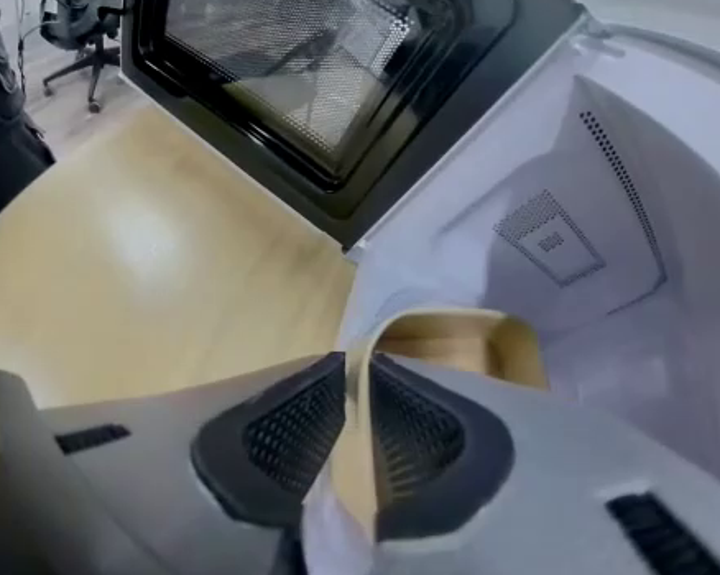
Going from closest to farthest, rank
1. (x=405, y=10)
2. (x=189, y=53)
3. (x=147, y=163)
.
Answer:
(x=405, y=10)
(x=189, y=53)
(x=147, y=163)

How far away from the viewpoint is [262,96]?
150 mm

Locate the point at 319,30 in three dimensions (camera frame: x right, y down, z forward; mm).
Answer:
(-25, -158, 102)

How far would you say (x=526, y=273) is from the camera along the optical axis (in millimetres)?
222

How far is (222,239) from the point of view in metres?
0.195

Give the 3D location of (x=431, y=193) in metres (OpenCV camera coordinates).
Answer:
(0.047, -0.060, 0.150)

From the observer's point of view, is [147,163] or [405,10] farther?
[147,163]

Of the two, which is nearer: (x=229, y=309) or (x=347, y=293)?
(x=229, y=309)

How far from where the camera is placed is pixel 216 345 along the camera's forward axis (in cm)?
17.0

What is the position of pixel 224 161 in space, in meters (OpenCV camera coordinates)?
(-0.134, -0.118, 0.202)

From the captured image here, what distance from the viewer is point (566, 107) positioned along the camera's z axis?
7.8 centimetres

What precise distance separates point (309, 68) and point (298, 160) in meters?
0.072

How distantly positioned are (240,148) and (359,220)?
0.124 meters

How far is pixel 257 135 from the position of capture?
16.9cm

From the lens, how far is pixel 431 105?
0.110m

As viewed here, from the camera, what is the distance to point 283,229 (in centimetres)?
22.2

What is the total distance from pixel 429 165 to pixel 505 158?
0.149ft

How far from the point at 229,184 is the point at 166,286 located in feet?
0.359

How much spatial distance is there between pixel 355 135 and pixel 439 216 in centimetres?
8.2

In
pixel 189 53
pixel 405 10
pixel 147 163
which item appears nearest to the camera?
pixel 405 10

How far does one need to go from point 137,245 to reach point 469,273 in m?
0.286

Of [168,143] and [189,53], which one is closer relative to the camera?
[189,53]

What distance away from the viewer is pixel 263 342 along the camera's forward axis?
186 millimetres
